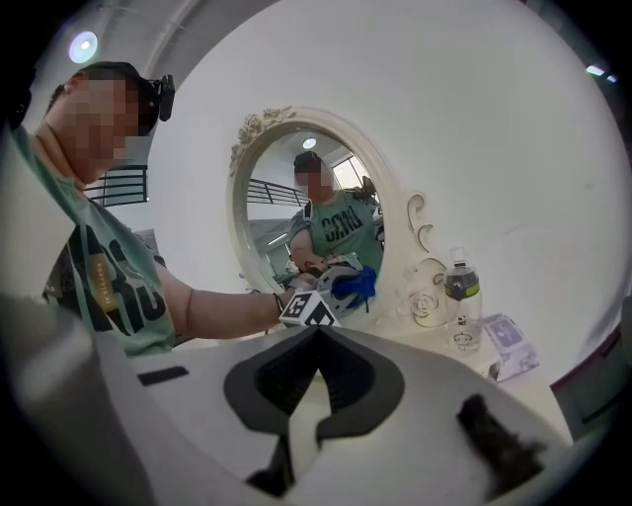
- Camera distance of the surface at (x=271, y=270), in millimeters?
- 519 mm
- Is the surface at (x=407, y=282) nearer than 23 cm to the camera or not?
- No
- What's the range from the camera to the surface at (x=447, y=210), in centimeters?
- 22.9 cm
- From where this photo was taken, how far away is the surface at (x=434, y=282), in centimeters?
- 27.3 cm
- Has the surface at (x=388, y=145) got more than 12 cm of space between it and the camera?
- Yes
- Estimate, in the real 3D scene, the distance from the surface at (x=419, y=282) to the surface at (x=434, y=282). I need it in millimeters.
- 34 mm
